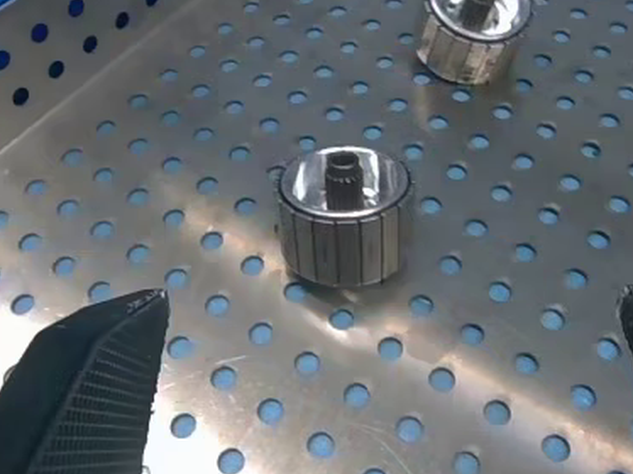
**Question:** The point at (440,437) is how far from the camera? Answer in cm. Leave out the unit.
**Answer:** 17.6

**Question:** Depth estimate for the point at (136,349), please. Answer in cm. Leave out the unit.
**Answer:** 8.9

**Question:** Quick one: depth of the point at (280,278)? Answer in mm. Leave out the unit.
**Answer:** 205

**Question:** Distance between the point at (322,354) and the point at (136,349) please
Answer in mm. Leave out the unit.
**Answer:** 106

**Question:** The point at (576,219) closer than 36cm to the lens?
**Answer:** yep

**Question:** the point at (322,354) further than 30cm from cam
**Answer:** nope

